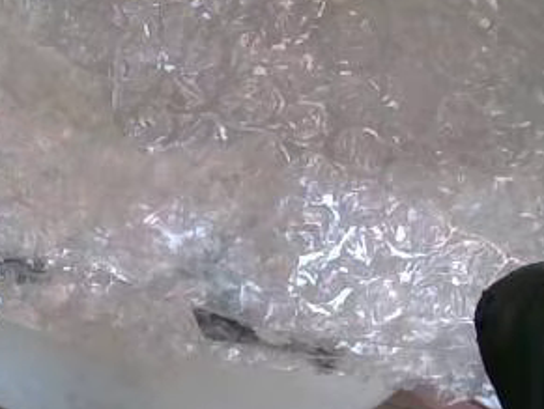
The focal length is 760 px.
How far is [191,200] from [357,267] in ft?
0.132

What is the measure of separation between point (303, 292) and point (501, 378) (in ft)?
0.257

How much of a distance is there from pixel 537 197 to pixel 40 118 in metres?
0.099

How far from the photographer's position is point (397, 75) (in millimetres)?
138

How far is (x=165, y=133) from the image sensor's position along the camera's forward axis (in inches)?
5.91

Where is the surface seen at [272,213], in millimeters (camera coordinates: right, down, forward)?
(-1, 2, 163)

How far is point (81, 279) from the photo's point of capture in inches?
6.84

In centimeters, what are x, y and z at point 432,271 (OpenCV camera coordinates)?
(3.4, 1.5, 17.0)

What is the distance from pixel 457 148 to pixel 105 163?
0.227 ft

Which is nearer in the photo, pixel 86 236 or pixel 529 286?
pixel 529 286

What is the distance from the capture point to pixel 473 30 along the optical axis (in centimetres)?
13.0

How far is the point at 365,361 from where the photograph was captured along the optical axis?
0.190 m

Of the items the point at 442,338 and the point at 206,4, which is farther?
the point at 442,338

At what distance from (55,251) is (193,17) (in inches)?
2.61

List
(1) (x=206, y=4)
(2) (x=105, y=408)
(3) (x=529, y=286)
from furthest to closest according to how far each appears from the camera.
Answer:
(2) (x=105, y=408) → (1) (x=206, y=4) → (3) (x=529, y=286)

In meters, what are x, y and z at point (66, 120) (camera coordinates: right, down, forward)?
(-0.041, -0.017, 0.147)

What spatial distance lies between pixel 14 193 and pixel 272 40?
0.065 meters

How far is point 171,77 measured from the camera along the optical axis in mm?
141

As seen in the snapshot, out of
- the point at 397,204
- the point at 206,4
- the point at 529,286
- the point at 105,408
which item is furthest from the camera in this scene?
the point at 105,408

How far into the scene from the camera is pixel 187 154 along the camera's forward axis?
0.153 meters

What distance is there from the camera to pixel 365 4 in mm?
129

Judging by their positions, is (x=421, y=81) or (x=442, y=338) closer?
(x=421, y=81)

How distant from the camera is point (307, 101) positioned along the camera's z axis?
0.143m
